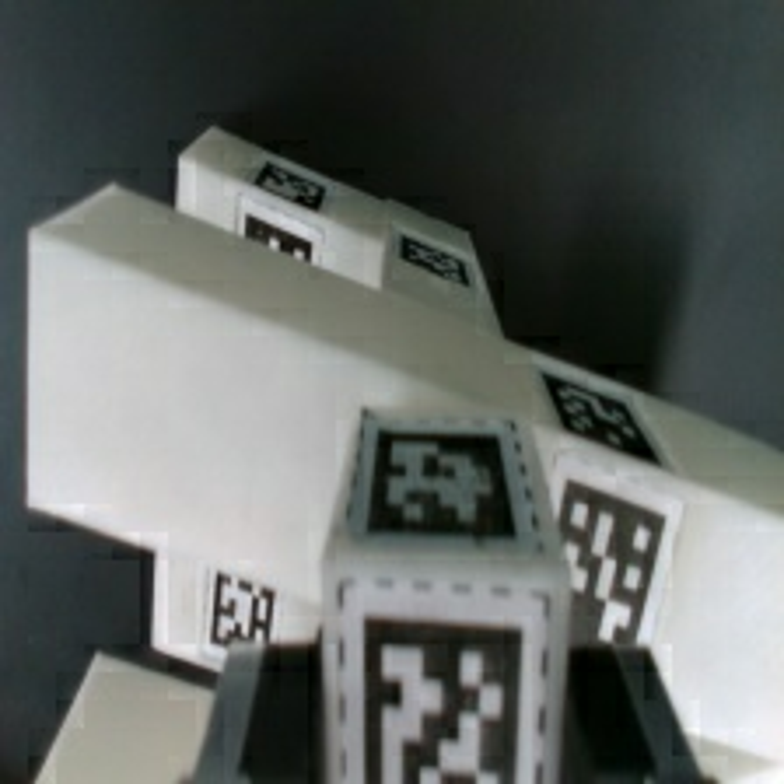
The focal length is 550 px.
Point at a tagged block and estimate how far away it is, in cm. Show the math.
Position in the image: (446, 582)
Endpoints: (327, 598), (565, 598)
Size in the image = 565 - 327 = 238 px
Actual size: about 2.9 cm
Depth = focal length * actual size / size in the image = 550 * 2.9 / 238 = 6.7 cm
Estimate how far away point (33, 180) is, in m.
0.19
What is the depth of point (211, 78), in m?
0.19
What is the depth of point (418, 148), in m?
0.19
